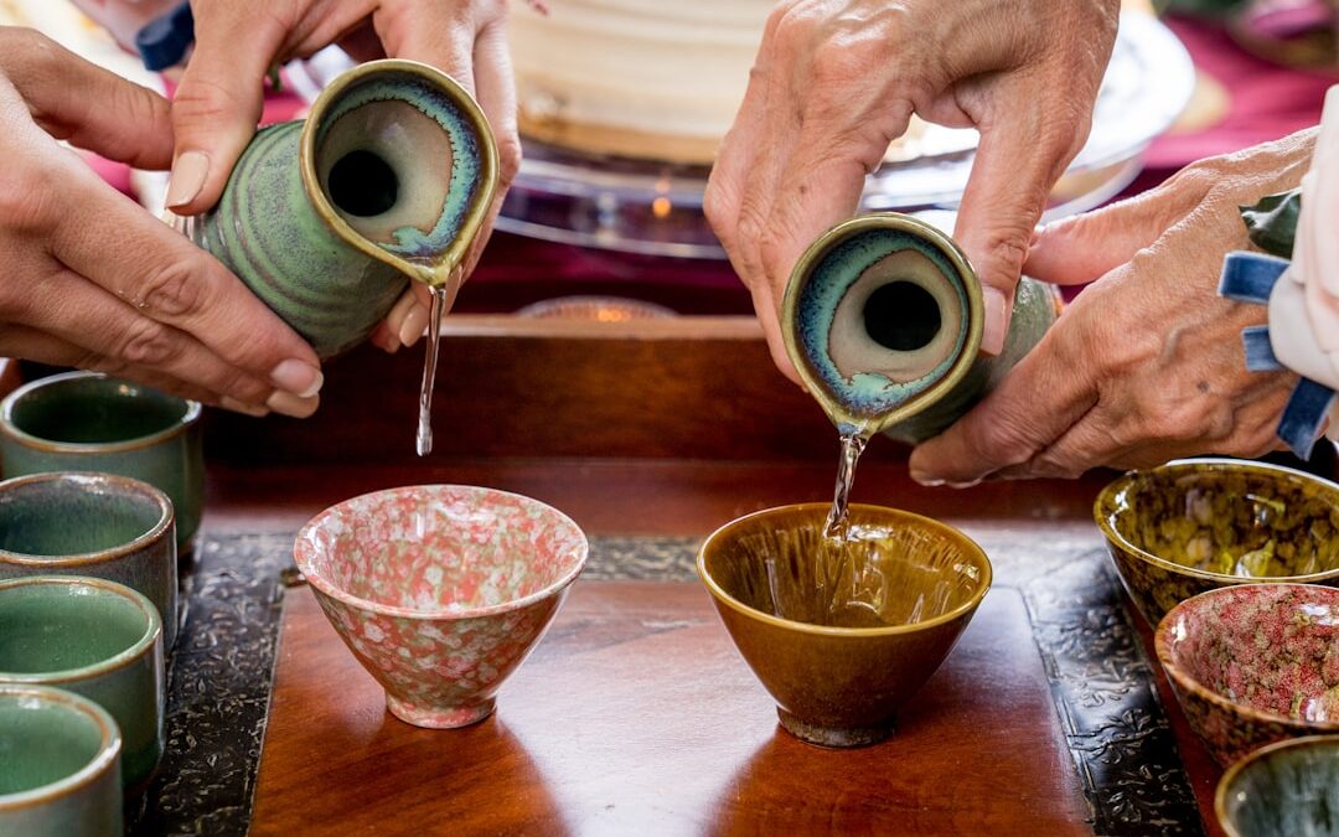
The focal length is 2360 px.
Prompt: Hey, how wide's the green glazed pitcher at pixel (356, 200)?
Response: 6.7 cm.

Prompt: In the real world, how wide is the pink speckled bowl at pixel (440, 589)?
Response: 7.9 cm.

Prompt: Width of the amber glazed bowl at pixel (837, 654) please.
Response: 7.7 cm.

